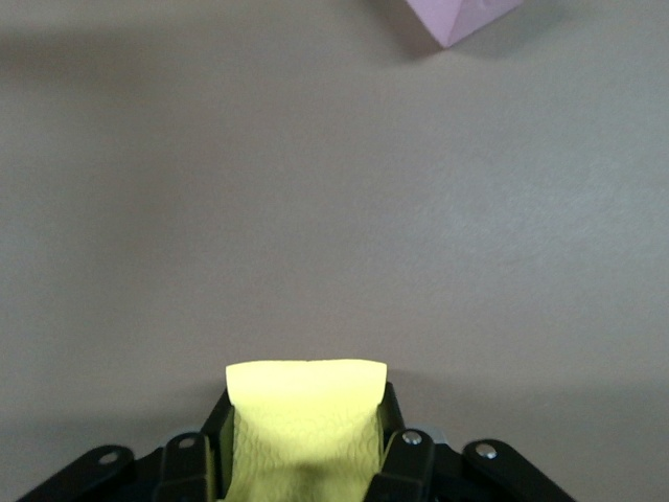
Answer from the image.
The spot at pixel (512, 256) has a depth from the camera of 235 mm.
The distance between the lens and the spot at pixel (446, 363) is 226 mm.
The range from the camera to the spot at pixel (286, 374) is 134 mm.
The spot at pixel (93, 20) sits 270 mm from the camera.
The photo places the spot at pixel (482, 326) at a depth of 229 mm.
